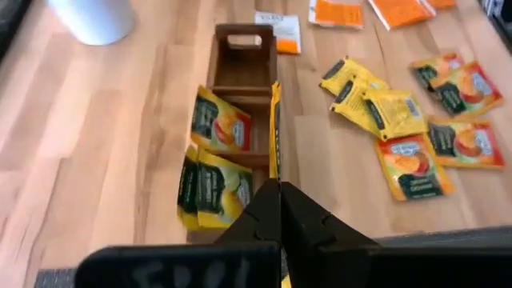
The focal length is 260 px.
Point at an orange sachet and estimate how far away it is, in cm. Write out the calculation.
Position in the image: (398, 12)
Edge pixels: (378, 15), (435, 15)
Apparent span = 435 - 378 = 57 px
Physical span ≈ 9.1 cm
Depth = focal length × physical span / apparent span = 260 × 9.1 / 57 = 41.5 cm
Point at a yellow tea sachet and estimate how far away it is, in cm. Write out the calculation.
Position in the image: (414, 174)
Edge pixels: (403, 138), (424, 197)
Apparent span = √((424 - 403)² + (197 - 138)²) = 63 px
Physical span ≈ 7.1 cm
Depth = focal length × physical span / apparent span = 260 × 7.1 / 63 = 29.3 cm
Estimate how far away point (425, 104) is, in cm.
33.3
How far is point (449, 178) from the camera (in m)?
0.288
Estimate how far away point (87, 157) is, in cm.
30.5
